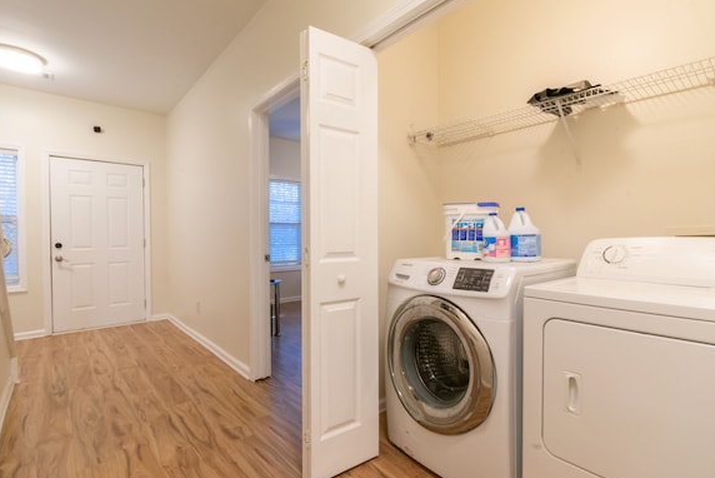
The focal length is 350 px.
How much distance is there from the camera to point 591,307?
1.10 meters

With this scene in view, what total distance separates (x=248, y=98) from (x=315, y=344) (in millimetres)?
2126

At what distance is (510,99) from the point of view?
2.09 m

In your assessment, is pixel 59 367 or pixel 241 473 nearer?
pixel 241 473

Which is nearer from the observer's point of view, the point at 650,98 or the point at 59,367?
the point at 650,98

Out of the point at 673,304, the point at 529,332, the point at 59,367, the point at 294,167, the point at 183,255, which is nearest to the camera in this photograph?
the point at 673,304

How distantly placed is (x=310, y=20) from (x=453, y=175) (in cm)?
131

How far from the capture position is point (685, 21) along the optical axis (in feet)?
4.79

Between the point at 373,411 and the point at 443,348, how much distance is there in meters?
0.46

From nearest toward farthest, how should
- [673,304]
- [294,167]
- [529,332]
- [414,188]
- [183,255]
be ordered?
[673,304], [529,332], [414,188], [183,255], [294,167]

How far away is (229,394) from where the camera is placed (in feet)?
8.06

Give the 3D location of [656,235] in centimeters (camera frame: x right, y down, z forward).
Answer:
(135, -1, 155)

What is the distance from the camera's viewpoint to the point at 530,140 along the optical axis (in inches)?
78.8

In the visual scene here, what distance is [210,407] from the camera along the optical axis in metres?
2.28

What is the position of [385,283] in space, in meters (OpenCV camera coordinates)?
(0.18, 0.29, 2.25)

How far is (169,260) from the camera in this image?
15.2ft

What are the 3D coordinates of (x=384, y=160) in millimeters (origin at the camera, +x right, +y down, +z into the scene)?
(171, -492, 2216)

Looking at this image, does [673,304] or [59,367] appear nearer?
[673,304]

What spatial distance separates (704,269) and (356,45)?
1.65 meters

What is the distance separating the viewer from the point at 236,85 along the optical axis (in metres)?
2.98

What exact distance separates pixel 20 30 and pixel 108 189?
1864mm

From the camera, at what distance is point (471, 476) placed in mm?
1422

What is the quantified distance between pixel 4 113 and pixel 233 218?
2937 mm
